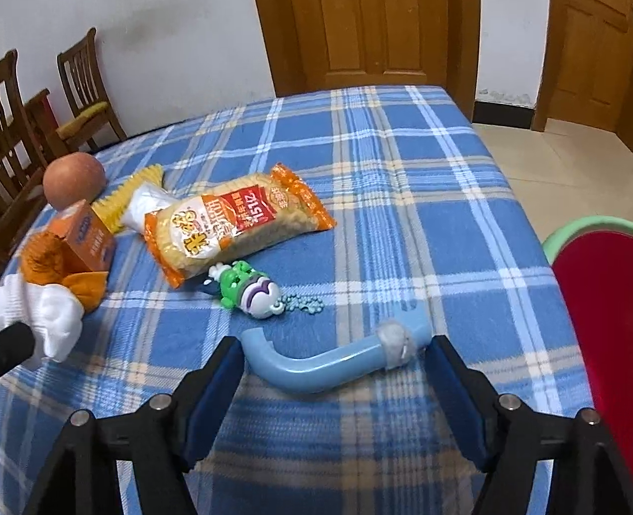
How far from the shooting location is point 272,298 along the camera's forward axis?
5.49 inches

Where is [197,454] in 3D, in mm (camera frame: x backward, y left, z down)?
(-66, 33, 52)

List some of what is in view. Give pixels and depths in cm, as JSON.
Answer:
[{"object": "green toy keychain", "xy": [247, 294], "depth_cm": 13.8}, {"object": "orange snack bag", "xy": [232, 224], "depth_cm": 15.6}, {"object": "curved light-blue plastic handle", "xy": [323, 367], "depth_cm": 10.5}]

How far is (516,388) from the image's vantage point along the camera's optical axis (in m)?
0.102

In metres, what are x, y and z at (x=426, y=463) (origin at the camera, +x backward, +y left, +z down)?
(-0.093, -0.041, 0.079)

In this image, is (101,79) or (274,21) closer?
(274,21)

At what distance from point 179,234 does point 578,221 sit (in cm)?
27.5

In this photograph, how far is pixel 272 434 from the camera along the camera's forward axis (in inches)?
4.41

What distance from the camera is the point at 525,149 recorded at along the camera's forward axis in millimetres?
1128

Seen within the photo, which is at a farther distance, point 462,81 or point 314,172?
point 462,81

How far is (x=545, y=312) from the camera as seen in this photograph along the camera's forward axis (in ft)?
0.393

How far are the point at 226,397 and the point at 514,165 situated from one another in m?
1.364

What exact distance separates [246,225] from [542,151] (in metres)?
1.531

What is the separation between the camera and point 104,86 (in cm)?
129.2

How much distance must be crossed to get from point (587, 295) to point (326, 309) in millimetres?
287

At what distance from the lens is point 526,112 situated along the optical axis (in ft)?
3.821

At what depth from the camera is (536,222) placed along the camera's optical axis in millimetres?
857

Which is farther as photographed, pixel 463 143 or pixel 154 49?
pixel 154 49
